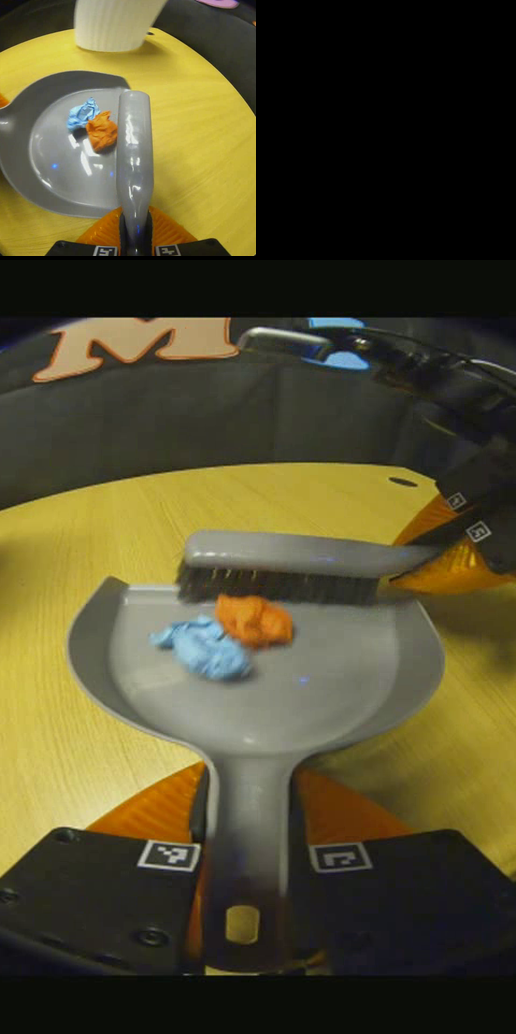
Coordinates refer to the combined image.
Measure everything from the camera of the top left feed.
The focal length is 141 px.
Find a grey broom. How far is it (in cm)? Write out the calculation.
Location: (135, 150)
Endpoints: (117, 193), (152, 193)
Apparent span = 152 - 117 = 35 px
Actual span ≈ 2.9 cm
Depth = focal length * actual span / apparent span = 141 * 2.9 / 35 = 11.7 cm
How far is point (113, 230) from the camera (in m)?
0.089
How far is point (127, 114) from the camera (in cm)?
12.4
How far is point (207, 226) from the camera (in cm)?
18.2
